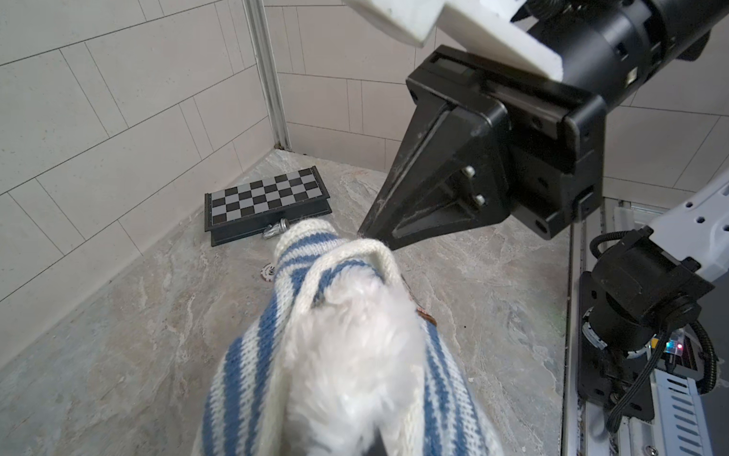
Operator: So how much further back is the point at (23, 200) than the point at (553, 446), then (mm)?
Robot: approximately 81 millimeters
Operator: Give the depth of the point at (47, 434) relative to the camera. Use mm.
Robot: approximately 376 millimeters
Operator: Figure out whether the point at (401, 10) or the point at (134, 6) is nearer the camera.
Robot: the point at (401, 10)
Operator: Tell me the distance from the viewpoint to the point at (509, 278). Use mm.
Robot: approximately 530 millimeters
